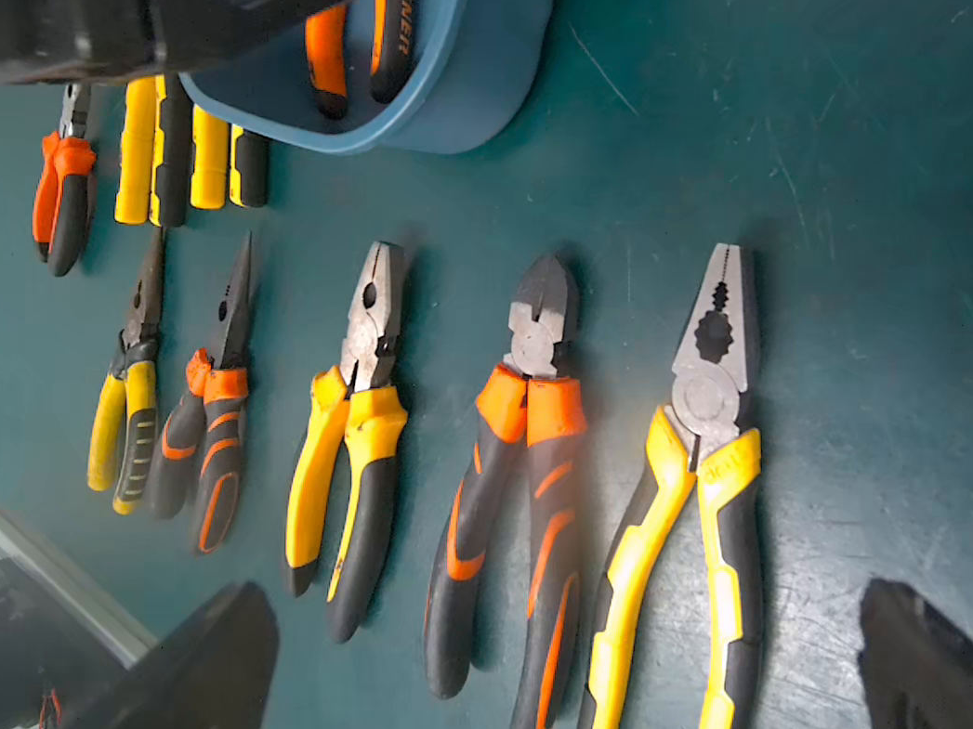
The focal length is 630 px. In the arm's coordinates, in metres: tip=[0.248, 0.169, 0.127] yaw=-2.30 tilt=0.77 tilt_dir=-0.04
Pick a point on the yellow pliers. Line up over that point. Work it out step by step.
Yellow pliers: pixel (354, 412)
Going straight down, the gripper lands at: (743, 493)
Offset right in the picture ~ -0.160 m
Offset up in the picture ~ 0.013 m
Picture right, in the arm's axes = (cos(yaw), sin(yaw)) = (cos(-2.30), sin(-2.30)) = (-0.666, -0.746)
Picture up, in the arm's axes = (-sin(yaw), cos(yaw)) = (0.746, -0.666)
Move = offset right * picture right + offset up * picture up = -0.160 * (-0.666, -0.746) + 0.013 * (0.746, -0.666) = (0.116, 0.111) m
Target = tip + move = (0.248, 0.169) + (0.116, 0.111) = (0.364, 0.280) m
Distance to move = sqrt(0.116**2 + 0.111**2) = 0.161 m
Lined up before moving (within 0.02 m)? 0.161 >= 0.02, so no
